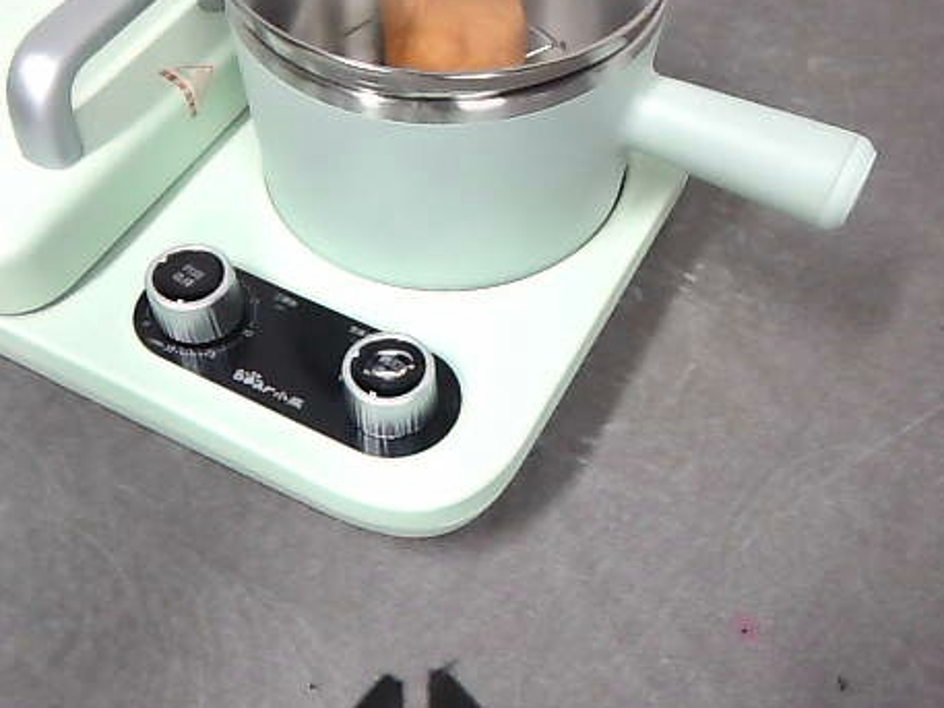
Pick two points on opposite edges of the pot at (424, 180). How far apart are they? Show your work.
Real size ≈ 20.9 cm
Edges: (261, 139), (864, 139)
Apparent size = 864 − 261 = 603 px
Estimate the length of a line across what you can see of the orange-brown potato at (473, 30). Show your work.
Real size ≈ 5.2 cm
Edges: (385, 30), (525, 30)
Apparent size = 525 − 385 = 140 px
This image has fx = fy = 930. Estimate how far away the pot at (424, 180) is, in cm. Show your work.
Distance = focal length × real size ÷ apparent size = 930 × 20.9 ÷ 603 = 32.2 cm
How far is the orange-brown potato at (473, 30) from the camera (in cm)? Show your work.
Distance = focal length × real size ÷ apparent size = 930 × 5.2 ÷ 140 = 34.5 cm
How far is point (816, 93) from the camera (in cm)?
49.9
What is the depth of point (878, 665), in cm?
34.1
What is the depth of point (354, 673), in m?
0.343
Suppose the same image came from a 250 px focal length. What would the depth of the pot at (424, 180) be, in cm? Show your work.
Distance = focal length × real size ÷ apparent size = 250 × 20.9 ÷ 603 = 8.7 cm
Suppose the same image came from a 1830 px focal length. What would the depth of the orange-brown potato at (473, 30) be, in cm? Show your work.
Distance = focal length × real size ÷ apparent size = 1830 × 5.2 ÷ 140 = 68.0 cm
